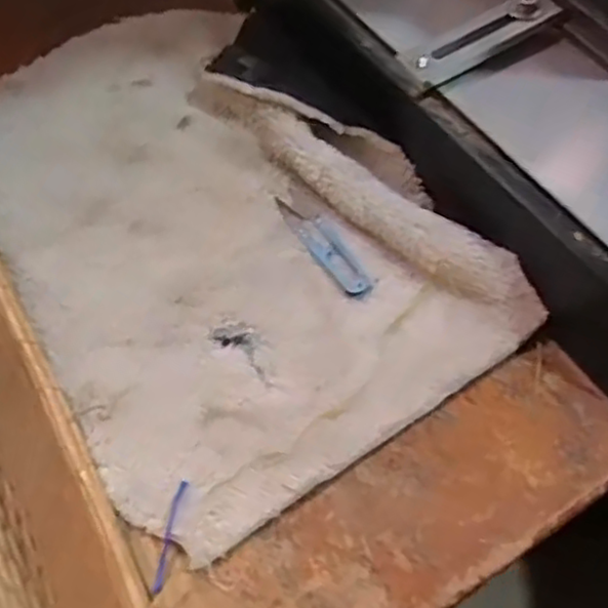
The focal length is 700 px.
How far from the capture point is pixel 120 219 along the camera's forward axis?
20.13 inches

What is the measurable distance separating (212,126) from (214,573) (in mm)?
327

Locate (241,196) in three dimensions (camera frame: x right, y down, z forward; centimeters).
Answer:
(-4.6, -8.1, 51.4)

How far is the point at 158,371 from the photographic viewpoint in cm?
44.4

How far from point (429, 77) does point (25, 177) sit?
12.33 inches

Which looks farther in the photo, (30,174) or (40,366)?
(30,174)

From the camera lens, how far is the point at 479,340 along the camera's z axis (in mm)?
443

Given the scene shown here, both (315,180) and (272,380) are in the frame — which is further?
(315,180)

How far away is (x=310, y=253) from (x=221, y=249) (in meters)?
0.063

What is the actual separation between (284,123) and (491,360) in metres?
0.228

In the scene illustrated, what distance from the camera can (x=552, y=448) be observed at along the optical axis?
1.359 feet

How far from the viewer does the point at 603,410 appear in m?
0.426

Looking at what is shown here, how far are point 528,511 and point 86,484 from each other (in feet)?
0.824

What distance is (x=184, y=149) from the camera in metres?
0.541

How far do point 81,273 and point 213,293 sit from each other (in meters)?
0.096

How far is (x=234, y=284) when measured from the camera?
0.475 metres

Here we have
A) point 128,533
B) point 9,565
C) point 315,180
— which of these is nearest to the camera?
point 128,533

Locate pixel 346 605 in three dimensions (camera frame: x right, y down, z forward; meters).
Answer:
(0.023, 0.158, 0.383)

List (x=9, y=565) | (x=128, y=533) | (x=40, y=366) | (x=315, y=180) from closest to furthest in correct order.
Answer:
1. (x=128, y=533)
2. (x=40, y=366)
3. (x=315, y=180)
4. (x=9, y=565)

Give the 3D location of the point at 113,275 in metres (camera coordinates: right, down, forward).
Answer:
(-0.132, -0.021, 0.485)

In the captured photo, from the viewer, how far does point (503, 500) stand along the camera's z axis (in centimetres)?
40.2

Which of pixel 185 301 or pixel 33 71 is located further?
pixel 33 71

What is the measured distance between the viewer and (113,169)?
53.5 cm
